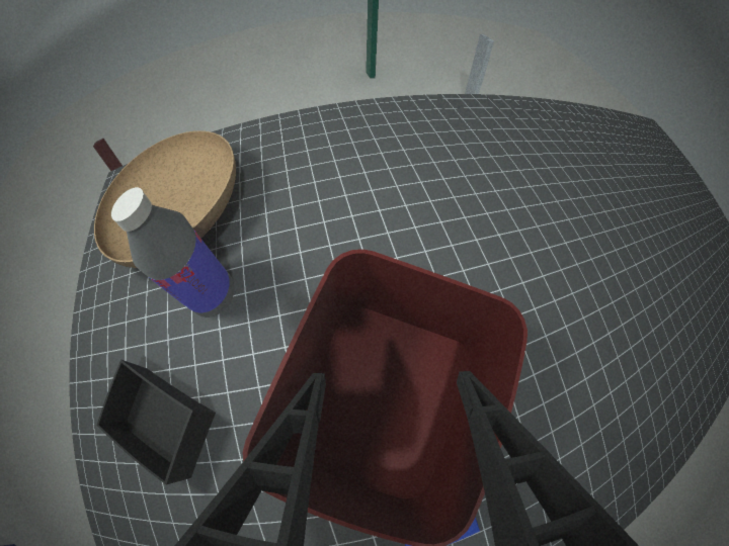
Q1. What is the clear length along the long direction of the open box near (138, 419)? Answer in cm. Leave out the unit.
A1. 10

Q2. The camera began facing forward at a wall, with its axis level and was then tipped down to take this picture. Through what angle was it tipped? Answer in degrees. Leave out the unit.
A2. 64

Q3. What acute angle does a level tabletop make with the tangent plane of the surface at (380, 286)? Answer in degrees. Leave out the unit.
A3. 90

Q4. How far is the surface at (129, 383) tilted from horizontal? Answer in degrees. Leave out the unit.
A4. 90

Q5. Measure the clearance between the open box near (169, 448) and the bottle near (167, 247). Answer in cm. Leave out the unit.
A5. 8

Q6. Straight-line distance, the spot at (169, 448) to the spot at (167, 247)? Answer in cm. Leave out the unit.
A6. 20

